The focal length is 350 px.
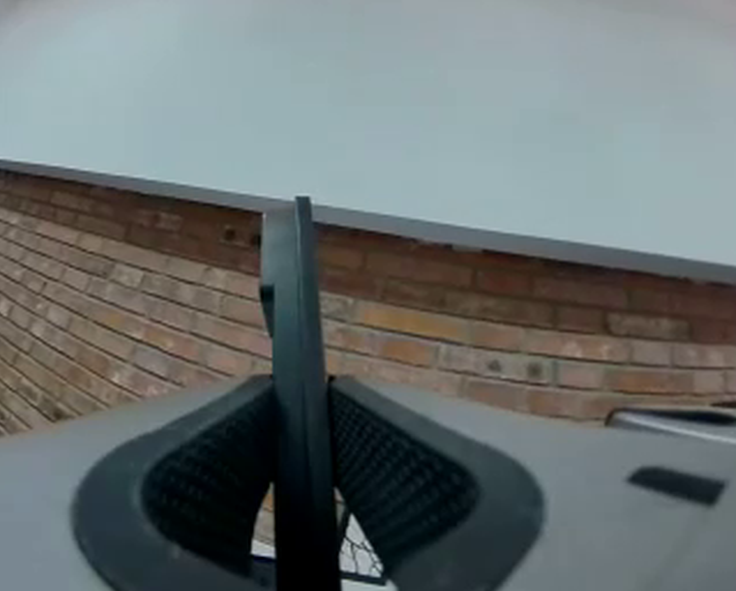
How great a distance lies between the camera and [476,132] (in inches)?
26.85

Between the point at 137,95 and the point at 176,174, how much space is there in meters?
0.382

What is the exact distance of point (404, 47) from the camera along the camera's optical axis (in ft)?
2.434

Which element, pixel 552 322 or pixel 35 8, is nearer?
pixel 552 322

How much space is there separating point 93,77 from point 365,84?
0.976 meters

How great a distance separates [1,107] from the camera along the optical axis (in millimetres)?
803

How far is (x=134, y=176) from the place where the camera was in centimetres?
69.5

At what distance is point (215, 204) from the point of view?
75.9 cm

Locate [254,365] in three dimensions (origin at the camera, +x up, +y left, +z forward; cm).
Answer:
(-15.8, 23.5, 73.3)

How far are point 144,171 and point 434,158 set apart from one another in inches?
27.12

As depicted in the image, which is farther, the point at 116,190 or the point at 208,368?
the point at 116,190

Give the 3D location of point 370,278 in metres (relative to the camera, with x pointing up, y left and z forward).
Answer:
(0.037, -0.006, 0.768)

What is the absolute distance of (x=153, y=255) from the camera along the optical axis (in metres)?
0.795

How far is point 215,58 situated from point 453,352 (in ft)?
3.228

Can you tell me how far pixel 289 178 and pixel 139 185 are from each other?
1.401 ft

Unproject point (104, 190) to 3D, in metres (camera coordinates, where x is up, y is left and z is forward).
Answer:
(0.289, 0.807, 0.842)

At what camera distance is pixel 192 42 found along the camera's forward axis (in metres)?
0.796

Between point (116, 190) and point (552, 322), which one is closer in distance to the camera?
point (552, 322)

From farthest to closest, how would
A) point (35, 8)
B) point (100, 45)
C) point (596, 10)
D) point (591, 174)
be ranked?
point (35, 8)
point (100, 45)
point (596, 10)
point (591, 174)

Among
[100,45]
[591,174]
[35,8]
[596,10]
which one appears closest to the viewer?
[591,174]

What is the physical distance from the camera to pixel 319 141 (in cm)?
69.2

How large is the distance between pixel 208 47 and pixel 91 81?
0.478m

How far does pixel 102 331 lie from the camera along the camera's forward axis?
29.61 inches
